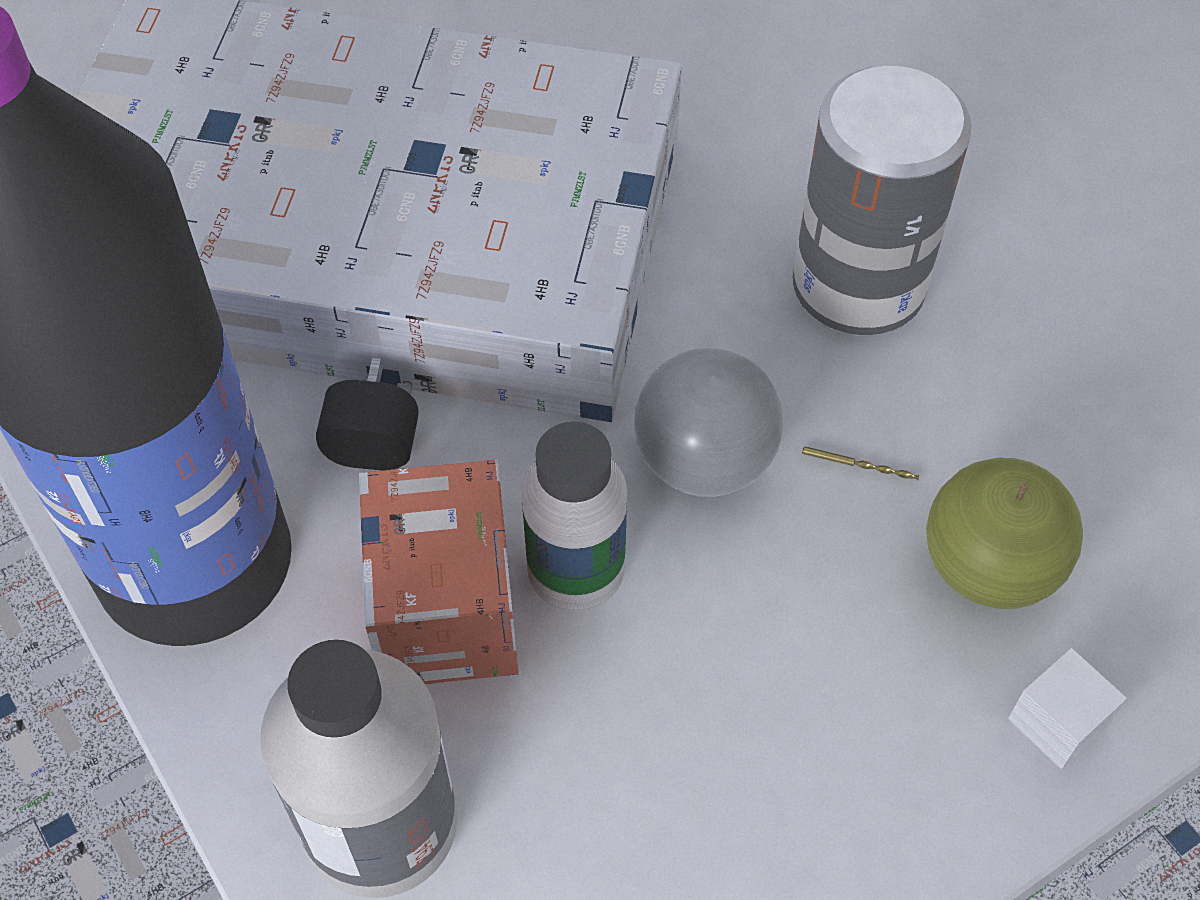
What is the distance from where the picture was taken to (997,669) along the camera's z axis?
693 millimetres

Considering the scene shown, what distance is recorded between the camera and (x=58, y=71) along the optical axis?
2.891 feet

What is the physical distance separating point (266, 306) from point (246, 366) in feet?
0.17

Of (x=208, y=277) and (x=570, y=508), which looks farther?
(x=208, y=277)

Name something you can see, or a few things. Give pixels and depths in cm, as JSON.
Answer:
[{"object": "box", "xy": [405, 192], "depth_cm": 76.1}, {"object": "charger", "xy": [368, 422], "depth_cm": 71.6}]

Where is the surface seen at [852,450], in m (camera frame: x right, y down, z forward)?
(0.118, 0.000, 0.752)

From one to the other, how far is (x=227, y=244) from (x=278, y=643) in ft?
0.61

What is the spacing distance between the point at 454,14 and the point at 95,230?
451mm

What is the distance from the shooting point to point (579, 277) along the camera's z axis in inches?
28.90

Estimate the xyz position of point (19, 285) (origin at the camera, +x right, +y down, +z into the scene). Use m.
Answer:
(-0.178, -0.050, 0.495)

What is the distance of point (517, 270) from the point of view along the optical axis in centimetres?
73.6

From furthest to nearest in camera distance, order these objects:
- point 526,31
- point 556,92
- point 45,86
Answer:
point 526,31
point 556,92
point 45,86

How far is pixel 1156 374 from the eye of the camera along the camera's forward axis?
775mm

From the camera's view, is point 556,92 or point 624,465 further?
point 556,92

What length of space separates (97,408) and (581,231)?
27.4cm

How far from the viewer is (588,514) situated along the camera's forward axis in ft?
2.12

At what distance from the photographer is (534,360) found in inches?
28.67

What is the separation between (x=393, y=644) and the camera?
2.140 feet
